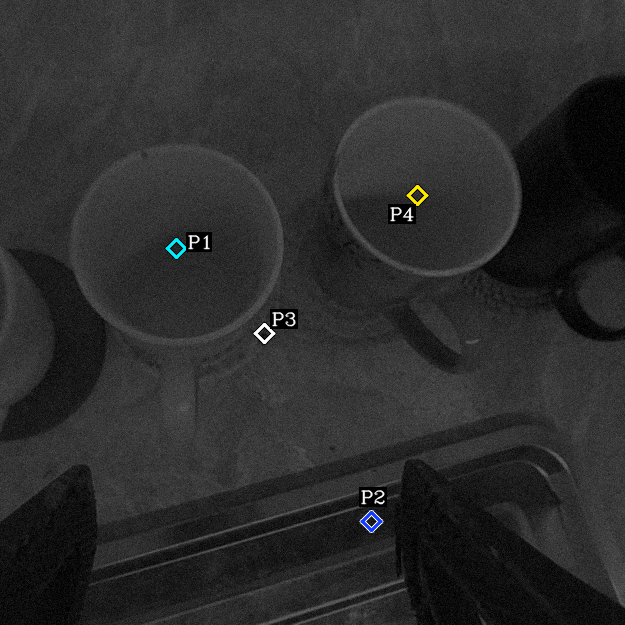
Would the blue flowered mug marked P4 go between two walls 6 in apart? Yes
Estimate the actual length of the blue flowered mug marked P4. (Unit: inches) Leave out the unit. 4.4
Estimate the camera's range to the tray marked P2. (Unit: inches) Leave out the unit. 11.2
